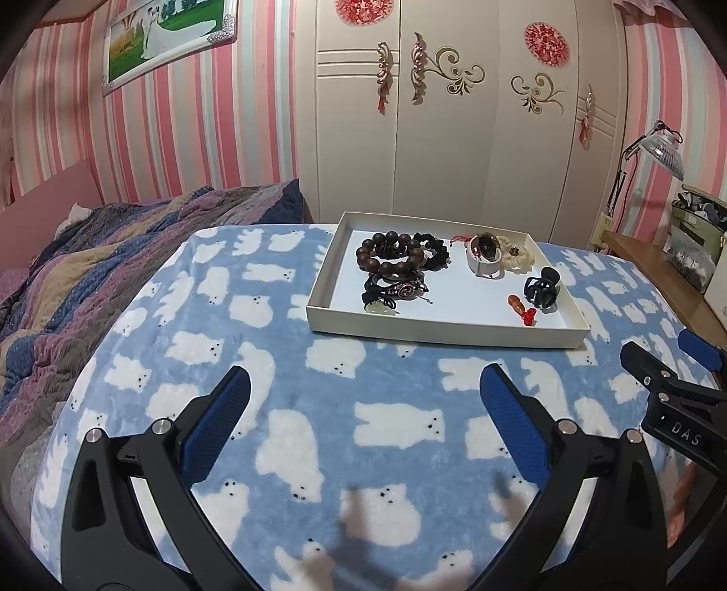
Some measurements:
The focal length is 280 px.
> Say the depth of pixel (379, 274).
39.4 cm
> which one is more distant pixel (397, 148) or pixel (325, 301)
pixel (397, 148)
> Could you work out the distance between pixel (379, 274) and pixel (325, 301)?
9.1 cm
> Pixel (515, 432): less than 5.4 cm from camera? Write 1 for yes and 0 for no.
0
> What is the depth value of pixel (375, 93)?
94.1 cm
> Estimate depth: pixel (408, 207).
122.4 cm
